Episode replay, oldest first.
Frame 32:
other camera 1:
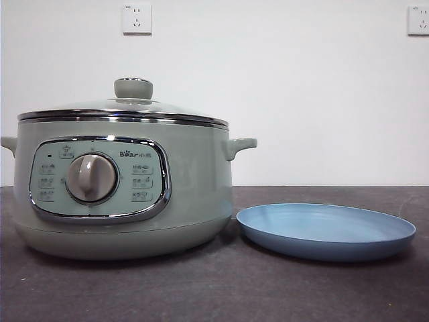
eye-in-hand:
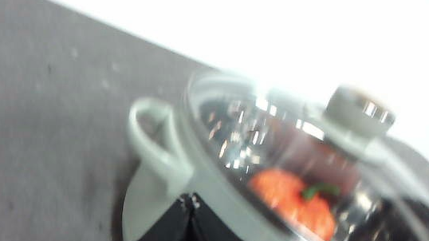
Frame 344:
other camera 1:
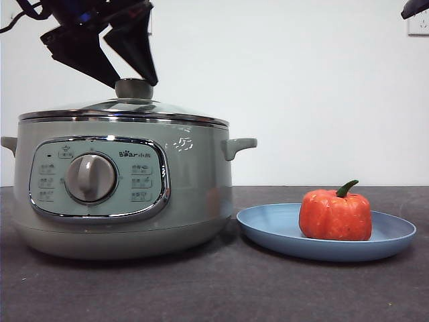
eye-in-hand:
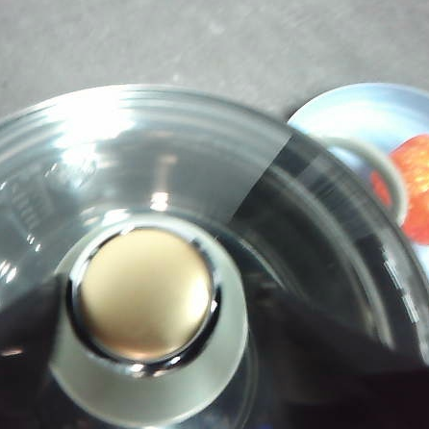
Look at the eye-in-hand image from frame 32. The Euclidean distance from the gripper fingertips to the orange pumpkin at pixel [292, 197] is 20 centimeters.
